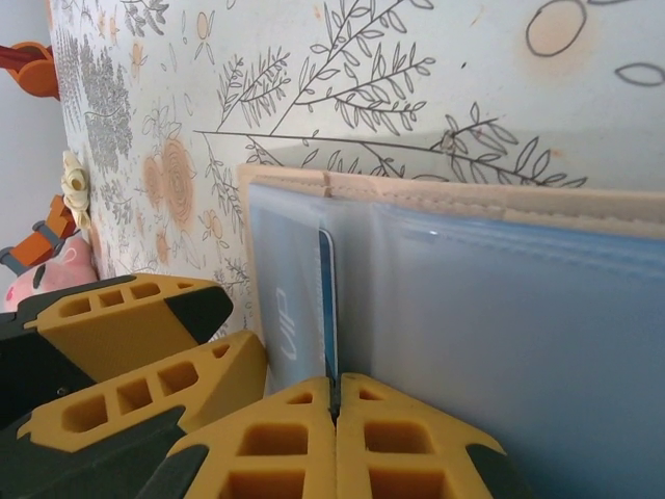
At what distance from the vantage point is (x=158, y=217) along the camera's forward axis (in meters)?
0.240

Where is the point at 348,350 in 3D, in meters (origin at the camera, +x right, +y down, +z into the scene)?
(0.004, 0.025, 0.099)

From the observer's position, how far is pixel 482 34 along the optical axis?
7.0 centimetres

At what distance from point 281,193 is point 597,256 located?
0.246 feet

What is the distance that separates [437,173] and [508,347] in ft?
0.119

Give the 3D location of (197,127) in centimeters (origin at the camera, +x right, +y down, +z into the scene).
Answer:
(-5.7, -5.1, 17.2)

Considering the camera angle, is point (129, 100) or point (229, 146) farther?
point (129, 100)

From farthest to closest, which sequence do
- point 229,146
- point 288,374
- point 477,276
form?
1. point 229,146
2. point 288,374
3. point 477,276

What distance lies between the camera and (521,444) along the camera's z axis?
0.068 m

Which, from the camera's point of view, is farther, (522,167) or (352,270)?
(352,270)

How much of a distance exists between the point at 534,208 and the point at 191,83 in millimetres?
152

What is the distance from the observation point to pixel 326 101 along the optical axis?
0.105 metres

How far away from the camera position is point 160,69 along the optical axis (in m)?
0.195

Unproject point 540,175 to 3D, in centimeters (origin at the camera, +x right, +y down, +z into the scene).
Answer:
(3.4, -1.2, 6.7)

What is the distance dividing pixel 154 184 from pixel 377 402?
20.3cm

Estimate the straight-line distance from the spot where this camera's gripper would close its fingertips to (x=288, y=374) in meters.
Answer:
0.031

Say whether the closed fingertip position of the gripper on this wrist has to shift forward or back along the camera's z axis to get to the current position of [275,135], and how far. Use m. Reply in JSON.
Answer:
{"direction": "forward", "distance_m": 0.033}

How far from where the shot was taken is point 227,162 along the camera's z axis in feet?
0.512

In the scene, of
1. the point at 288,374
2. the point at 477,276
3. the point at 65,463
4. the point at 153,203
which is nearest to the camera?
the point at 477,276

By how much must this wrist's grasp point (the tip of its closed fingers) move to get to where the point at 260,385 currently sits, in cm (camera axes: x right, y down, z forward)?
(-2.4, 1.0, 3.9)

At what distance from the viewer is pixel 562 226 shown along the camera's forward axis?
0.061m

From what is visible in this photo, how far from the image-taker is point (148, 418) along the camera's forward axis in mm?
100

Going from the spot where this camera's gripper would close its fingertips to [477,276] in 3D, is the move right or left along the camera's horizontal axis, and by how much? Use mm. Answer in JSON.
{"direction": "right", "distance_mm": 24}

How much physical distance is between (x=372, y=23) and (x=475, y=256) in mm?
57

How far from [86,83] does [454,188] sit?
362 millimetres

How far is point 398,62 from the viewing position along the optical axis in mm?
85

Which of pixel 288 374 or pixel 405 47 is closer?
pixel 405 47
